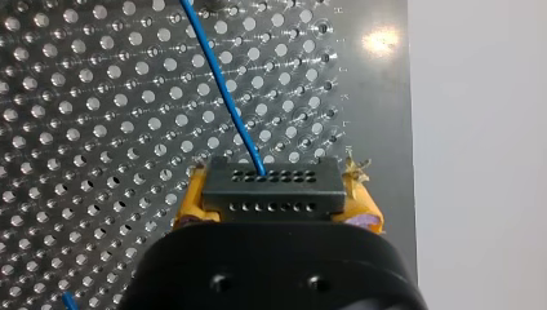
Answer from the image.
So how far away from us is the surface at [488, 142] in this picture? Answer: I'd estimate 0.348 metres.
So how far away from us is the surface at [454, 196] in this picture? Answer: I'd estimate 0.358 metres.
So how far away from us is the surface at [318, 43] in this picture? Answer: I'd estimate 0.300 metres.
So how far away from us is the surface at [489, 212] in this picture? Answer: I'd estimate 0.366 metres.
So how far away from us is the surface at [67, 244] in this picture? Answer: I'd estimate 0.312 metres.
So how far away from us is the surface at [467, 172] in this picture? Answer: I'd estimate 0.353 metres.
